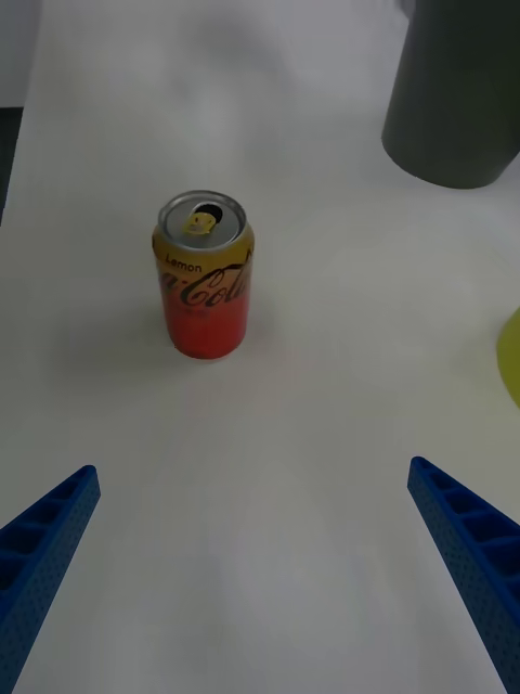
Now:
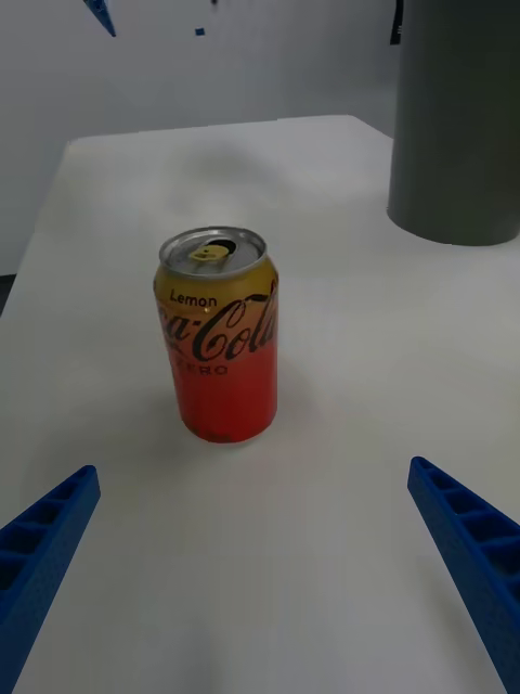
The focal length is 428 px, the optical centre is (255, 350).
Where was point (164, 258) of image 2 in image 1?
[162, 221]
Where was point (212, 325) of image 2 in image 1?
[197, 285]
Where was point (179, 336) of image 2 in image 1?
[170, 286]
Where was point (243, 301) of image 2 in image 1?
[222, 270]
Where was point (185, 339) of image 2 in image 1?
[175, 289]
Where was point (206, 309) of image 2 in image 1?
[193, 273]
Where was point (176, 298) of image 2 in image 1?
[170, 261]
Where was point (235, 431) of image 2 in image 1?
[210, 351]
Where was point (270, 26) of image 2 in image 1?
out of view
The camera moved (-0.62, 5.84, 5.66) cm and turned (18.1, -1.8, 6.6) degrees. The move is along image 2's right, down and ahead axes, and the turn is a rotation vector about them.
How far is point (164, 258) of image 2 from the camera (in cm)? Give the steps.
Same point in image 1: (162, 221)
Lens distortion: small
Without the rotation = (162, 221) rotated by (-18.1, 1.8, -6.6) degrees = (173, 370)
Shift in y = 370 - 258 = 112 px
Pixels from centre = 370 - 350 = 20 px
Depth = (focal length * move down - pixels from centre * move ahead) / shift = (428 * 5.84 - 20 * 5.66) / 112 = (2499.52 - 113.2) / 112 = 2386.32 / 112 = 21.3 cm
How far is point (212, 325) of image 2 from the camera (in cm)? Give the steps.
Same point in image 1: (197, 285)
Lens distortion: small
Without the rotation = (197, 285) rotated by (-18.1, 1.8, -6.6) degrees = (211, 427)
Shift in y = 427 - 325 = 102 px
Pixels from centre = 427 - 350 = 77 px
Depth = (focal length * move down - pixels from centre * move ahead) / shift = (428 * 5.84 - 77 * 5.66) / 102 = (2499.52 - 435.82) / 102 = 2063.7 / 102 = 20.2 cm
